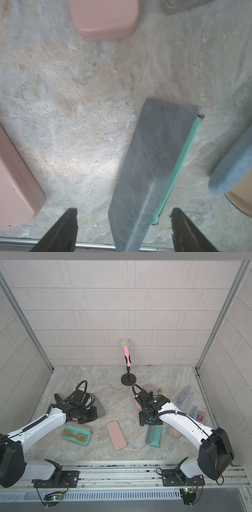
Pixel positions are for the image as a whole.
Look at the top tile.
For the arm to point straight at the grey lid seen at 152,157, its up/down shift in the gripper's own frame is 0.005 m up.
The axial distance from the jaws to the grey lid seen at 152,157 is 0.050 m.
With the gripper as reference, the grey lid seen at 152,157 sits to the right.
